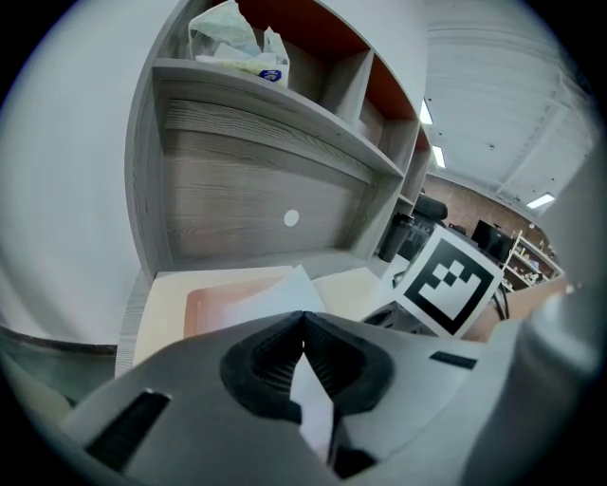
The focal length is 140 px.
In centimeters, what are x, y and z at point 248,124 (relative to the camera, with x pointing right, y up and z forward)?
(-10.3, 22.3, 21.6)

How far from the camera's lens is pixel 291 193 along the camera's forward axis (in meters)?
0.362

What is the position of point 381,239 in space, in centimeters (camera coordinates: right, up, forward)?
(36.9, 1.3, 62.3)

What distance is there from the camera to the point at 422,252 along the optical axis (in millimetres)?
87

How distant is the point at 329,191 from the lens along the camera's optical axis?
1.400 feet

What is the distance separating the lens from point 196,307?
0.581ft

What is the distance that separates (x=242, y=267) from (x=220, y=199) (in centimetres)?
16.7

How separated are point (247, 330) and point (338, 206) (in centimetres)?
47.1

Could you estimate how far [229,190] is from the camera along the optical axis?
0.276 m

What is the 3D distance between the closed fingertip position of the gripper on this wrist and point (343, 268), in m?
0.362

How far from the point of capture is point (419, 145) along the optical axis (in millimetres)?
454

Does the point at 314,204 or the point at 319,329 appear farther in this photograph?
the point at 314,204

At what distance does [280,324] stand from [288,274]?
19.1cm

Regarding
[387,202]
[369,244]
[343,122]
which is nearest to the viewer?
[343,122]

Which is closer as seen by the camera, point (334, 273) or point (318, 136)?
point (318, 136)

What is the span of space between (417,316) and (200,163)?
0.372 metres

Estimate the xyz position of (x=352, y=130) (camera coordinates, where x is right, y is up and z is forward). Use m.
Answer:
(0.088, 0.200, 0.210)

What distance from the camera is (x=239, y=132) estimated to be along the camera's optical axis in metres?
0.218

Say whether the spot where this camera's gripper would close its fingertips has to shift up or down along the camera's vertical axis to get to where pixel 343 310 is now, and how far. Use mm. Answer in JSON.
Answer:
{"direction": "down", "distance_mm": 94}

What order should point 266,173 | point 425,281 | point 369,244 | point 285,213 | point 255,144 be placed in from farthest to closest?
point 369,244
point 285,213
point 266,173
point 255,144
point 425,281

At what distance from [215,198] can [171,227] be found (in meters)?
0.115

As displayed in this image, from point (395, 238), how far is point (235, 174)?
611 mm

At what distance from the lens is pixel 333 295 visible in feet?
1.052

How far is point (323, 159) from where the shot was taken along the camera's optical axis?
1.138 ft

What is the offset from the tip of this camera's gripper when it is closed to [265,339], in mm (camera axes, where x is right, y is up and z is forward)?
(-28, 3, -46)

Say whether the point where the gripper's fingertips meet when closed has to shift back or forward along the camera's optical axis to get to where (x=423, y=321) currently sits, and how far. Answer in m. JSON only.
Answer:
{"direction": "back", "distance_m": 0.031}

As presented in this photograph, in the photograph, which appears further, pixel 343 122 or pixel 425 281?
pixel 343 122
